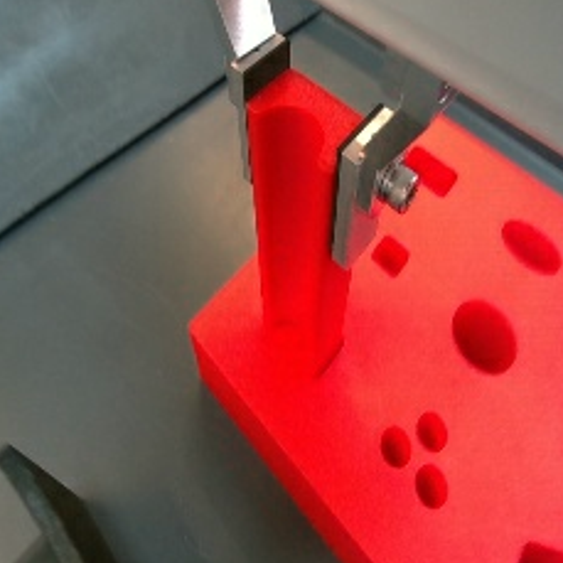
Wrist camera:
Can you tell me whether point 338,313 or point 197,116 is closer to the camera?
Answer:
Point 338,313 is in front.
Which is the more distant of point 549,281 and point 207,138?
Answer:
Point 207,138 is more distant.
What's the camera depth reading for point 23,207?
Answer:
Somewhere near 28.5 centimeters.
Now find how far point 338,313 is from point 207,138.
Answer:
My estimate is 21.2 centimeters.
